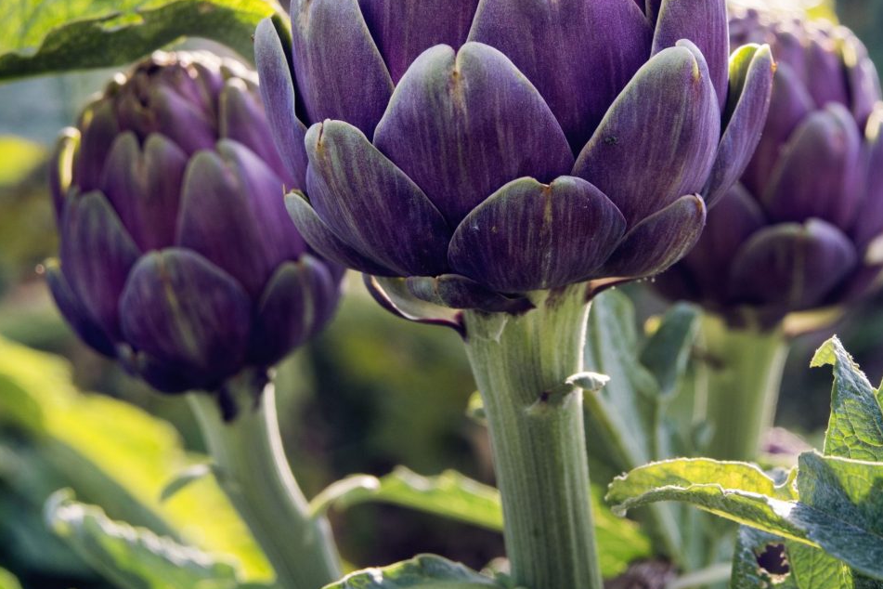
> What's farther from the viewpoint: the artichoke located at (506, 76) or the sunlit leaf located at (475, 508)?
The sunlit leaf
